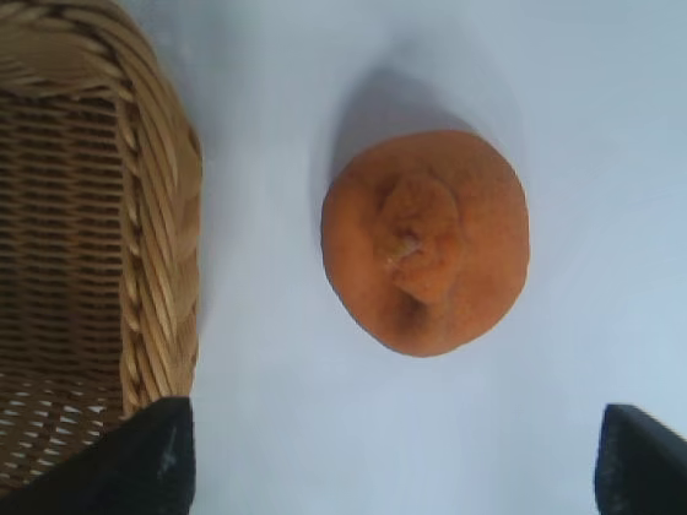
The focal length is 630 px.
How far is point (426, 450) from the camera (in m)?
0.291
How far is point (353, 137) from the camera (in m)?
0.260
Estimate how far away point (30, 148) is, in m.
0.263
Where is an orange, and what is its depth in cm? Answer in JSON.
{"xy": [426, 242], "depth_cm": 19.2}
